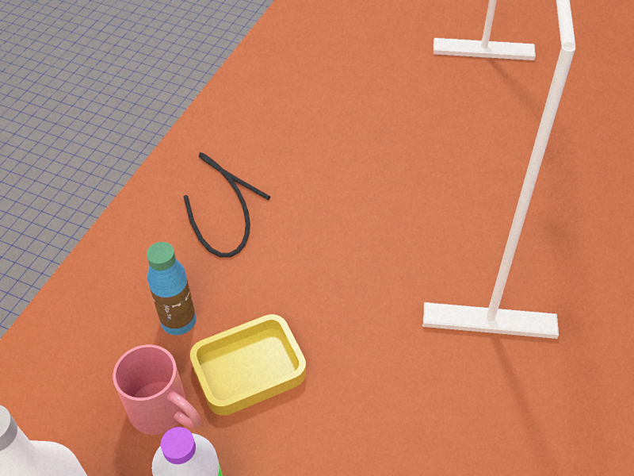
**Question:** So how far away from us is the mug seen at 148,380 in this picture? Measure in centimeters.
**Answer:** 92.3

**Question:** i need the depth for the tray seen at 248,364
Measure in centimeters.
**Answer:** 94.5

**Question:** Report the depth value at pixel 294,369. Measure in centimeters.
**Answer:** 94.0

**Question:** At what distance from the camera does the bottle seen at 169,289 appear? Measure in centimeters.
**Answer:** 90.1

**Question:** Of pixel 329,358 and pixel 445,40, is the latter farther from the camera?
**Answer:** Yes

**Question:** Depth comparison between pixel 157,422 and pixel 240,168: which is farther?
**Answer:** pixel 240,168

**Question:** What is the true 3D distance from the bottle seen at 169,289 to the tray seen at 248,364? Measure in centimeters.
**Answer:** 13.1

